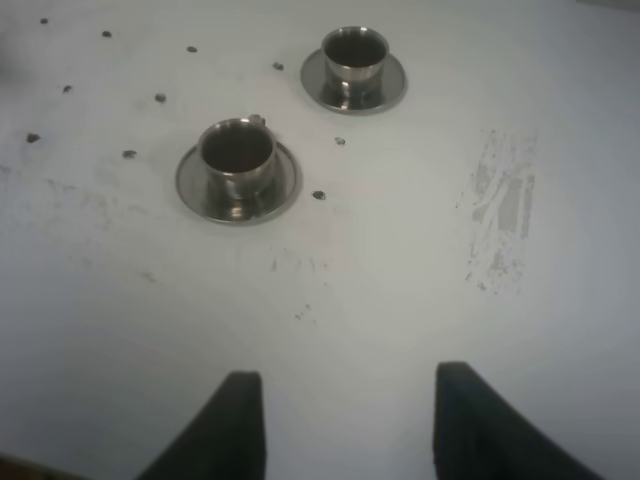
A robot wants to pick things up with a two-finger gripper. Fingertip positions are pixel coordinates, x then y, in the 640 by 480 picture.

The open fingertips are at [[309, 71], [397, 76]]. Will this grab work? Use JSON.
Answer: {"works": true}

